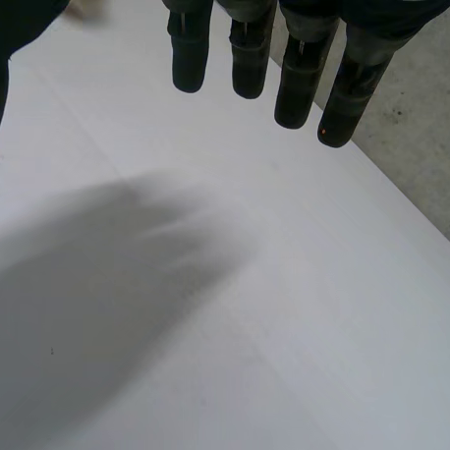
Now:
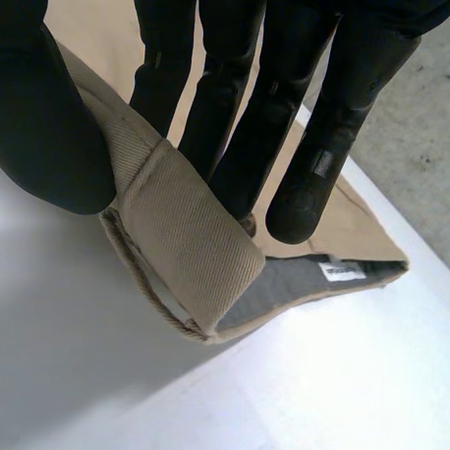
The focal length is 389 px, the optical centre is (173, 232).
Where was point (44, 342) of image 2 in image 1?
[64, 279]
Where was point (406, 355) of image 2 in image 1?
[378, 287]
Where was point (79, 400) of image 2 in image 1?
[97, 322]
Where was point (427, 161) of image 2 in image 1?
[399, 113]
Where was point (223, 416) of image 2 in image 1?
[217, 334]
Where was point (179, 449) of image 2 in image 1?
[182, 358]
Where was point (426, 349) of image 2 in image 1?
[398, 282]
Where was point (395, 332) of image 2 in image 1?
[369, 269]
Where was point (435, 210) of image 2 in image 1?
[408, 160]
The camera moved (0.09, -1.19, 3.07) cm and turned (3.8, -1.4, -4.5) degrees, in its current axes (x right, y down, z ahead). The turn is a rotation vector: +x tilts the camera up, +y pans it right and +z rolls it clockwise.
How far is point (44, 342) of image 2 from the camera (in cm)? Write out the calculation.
Match in image 1: (64, 279)
Lens distortion: small
Corrected for the turn = (64, 279) rotated by (-3.8, 1.4, 4.5) degrees = (69, 297)
Parallax in y = 297 − 342 = -45 px
Pixels from centre = 297 − 232 = 65 px
Depth = (focal length × move down − pixels from centre × move ahead) ÷ parallax = (389 × (-1.19) − 65 × 3.07) ÷ (-45) = (-462.91 − 199.55) ÷ (-45) = -662.46 ÷ (-45) = 14.7 cm
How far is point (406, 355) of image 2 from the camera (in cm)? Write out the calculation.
Match in image 1: (378, 287)
Lens distortion: small
Corrected for the turn = (378, 287) rotated by (-3.8, 1.4, 4.5) degrees = (387, 331)
Parallax in y = 331 − 355 = -24 px
Pixels from centre = 331 − 232 = 99 px
Depth = (focal length × move down − pixels from centre × move ahead) ÷ parallax = (389 × (-1.19) − 99 × 3.07) ÷ (-24) = (-462.91 − 303.93) ÷ (-24) = -766.84 ÷ (-24) = 32.0 cm
